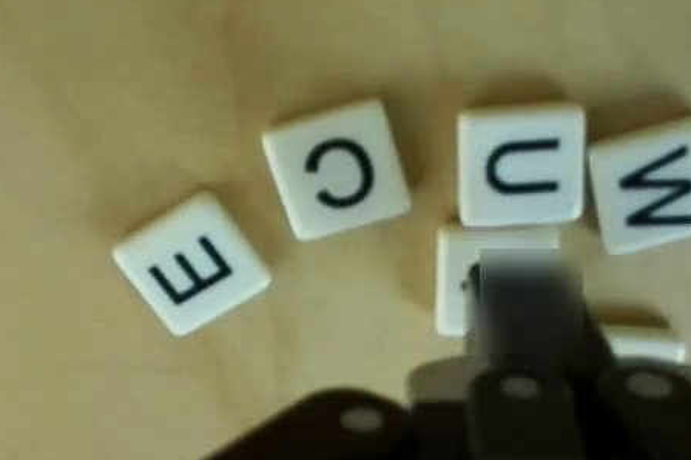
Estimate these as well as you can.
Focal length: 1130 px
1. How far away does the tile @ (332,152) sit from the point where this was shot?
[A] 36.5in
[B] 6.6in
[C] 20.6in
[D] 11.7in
B
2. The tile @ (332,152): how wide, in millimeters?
19mm
